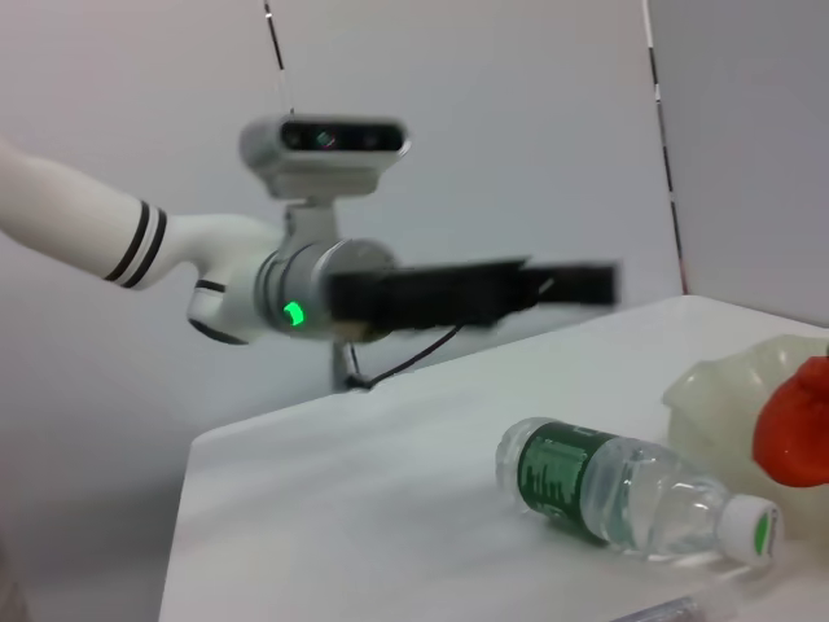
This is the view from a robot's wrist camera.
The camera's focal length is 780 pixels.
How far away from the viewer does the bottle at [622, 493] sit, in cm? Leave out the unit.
42.8
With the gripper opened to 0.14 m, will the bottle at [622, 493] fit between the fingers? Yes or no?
yes
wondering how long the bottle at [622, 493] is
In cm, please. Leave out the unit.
17.8
